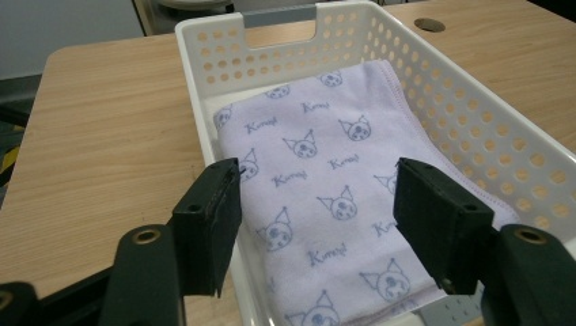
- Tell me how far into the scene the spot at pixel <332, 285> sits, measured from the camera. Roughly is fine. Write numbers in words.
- eighteen centimetres
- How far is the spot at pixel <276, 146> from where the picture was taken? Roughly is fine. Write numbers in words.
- twenty-four centimetres
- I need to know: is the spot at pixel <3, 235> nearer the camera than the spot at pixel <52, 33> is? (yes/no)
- yes
